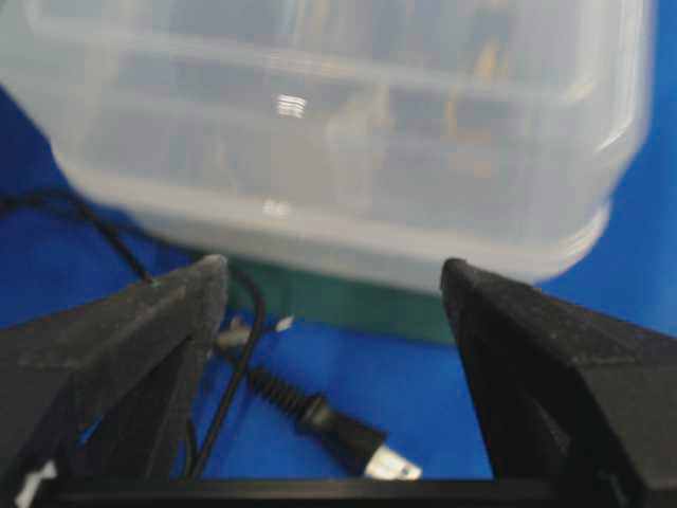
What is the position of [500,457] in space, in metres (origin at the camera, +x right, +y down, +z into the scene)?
(0.032, 0.039, 0.125)

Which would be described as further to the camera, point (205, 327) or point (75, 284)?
point (75, 284)

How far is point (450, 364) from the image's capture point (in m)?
0.277

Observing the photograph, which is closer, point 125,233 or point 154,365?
point 154,365

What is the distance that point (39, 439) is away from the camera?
0.287ft

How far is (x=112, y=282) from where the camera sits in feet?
0.971

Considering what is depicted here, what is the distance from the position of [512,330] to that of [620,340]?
0.71 inches

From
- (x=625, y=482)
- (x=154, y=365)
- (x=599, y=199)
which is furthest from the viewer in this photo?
(x=599, y=199)

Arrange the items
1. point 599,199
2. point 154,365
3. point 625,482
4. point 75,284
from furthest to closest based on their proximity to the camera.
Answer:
point 75,284, point 599,199, point 154,365, point 625,482

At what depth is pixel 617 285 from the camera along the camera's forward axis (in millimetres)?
281

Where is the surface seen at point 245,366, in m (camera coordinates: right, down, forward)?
(-0.032, 0.047, 0.268)

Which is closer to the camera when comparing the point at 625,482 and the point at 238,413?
the point at 625,482

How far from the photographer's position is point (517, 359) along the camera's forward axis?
11.2cm

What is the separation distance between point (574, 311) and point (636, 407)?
0.106 feet

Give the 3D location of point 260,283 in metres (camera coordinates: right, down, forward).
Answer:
(-0.029, 0.015, 0.295)

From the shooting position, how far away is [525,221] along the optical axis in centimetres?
21.4

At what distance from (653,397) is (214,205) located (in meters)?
0.167

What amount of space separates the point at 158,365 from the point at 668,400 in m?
0.093

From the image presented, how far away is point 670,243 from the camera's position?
0.937ft

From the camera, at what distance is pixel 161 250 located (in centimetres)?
30.0

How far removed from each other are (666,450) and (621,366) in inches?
0.47

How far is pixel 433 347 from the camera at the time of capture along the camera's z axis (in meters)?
0.280
